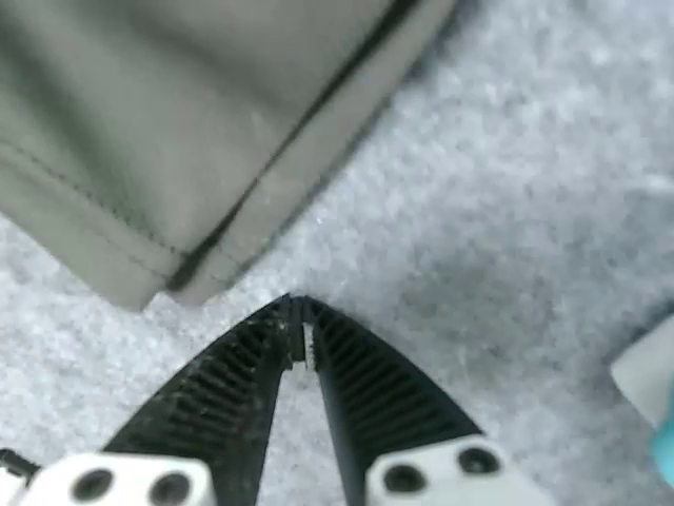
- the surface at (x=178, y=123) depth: 0.10 meters
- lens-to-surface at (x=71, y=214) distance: 0.11 meters
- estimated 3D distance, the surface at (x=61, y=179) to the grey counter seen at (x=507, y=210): 0.10 meters
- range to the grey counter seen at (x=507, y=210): 0.10 meters
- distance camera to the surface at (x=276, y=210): 0.11 meters
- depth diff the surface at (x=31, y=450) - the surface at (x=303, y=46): 0.08 meters
